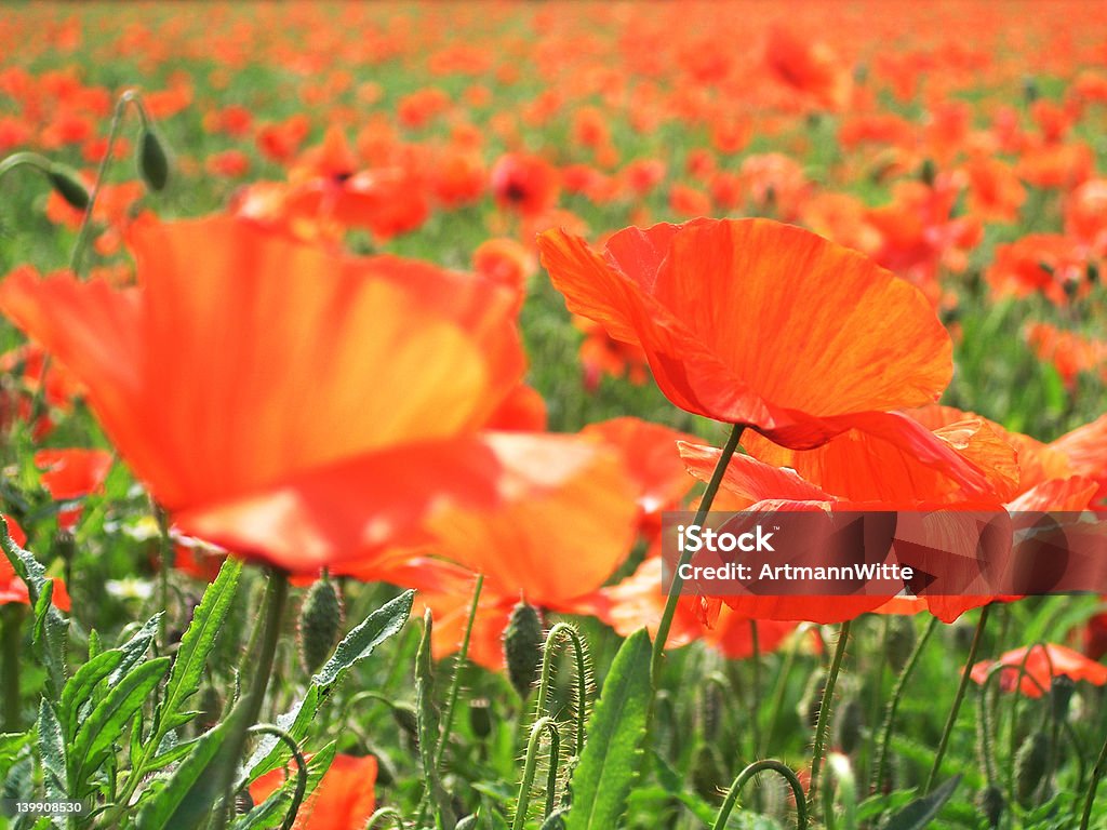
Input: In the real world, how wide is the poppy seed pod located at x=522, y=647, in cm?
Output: 0.8 cm.
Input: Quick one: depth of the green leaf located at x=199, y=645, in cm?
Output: 32.2 cm.
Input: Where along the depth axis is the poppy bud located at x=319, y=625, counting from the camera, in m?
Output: 0.365 m.
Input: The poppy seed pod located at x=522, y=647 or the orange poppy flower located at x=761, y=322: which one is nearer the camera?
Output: The orange poppy flower.
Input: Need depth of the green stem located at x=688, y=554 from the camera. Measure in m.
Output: 0.294 m.
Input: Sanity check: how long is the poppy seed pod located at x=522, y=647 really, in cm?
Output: 2.0 cm.
